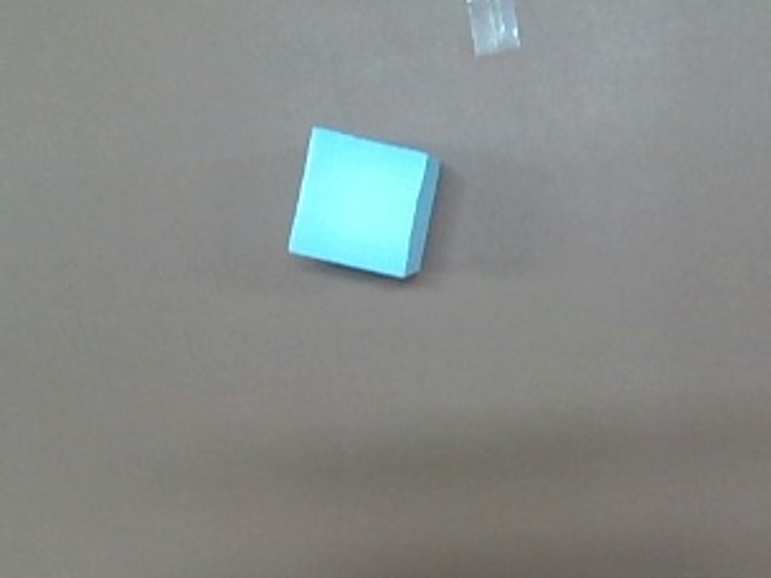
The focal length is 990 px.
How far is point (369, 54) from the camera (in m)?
0.516
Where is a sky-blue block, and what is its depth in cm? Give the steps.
Position in the image: (363, 204)
Opposite edges: (350, 270), (380, 139)
Apparent size = sqrt((380 - 350)^2 + (270 - 139)^2) = 134 px
True size: about 6.6 cm
Distance from the camera = focal length * true size / apparent size = 990 * 6.6 / 134 = 48.8 cm
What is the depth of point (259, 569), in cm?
57.5
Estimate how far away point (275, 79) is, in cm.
52.1
